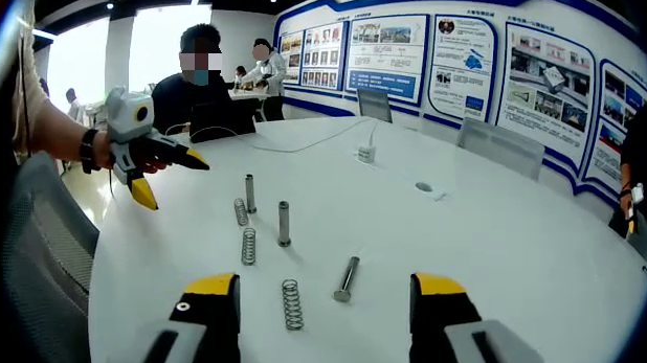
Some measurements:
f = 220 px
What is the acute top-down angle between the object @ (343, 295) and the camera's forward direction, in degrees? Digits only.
20

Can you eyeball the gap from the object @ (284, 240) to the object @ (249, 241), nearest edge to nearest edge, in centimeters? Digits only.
3

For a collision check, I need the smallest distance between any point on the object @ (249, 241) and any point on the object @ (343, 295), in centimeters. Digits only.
9

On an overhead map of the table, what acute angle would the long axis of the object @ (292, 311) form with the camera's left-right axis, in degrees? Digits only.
80

